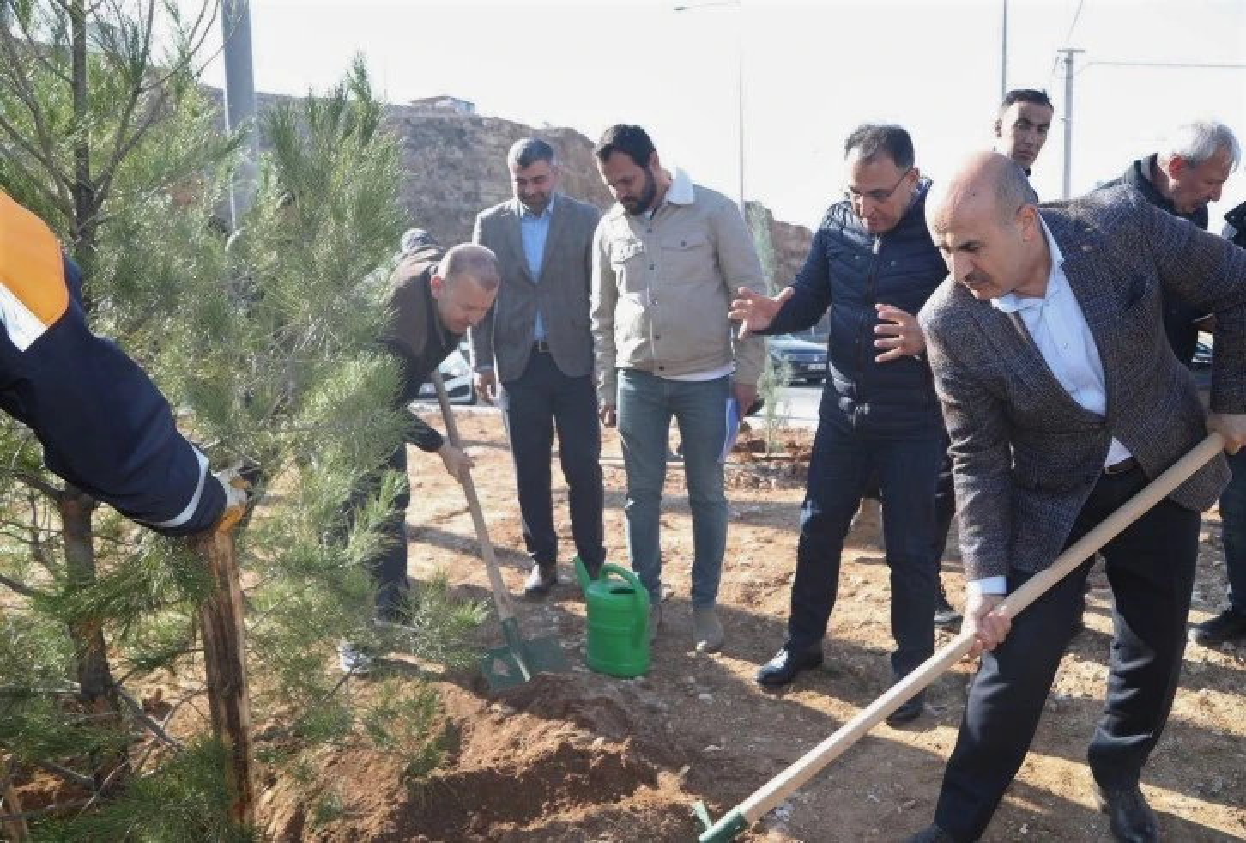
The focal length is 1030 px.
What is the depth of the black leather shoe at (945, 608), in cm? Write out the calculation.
Edges: (939, 583), (960, 621)
Real span across the line of sight ~ 16.5 cm
Span in the image = sqrt((960 - 939)**2 + (621 - 583)**2) = 43 px
Distance from the camera = focal length * real span / span in the image = 1030 * 16.5 / 43 = 395.2 cm
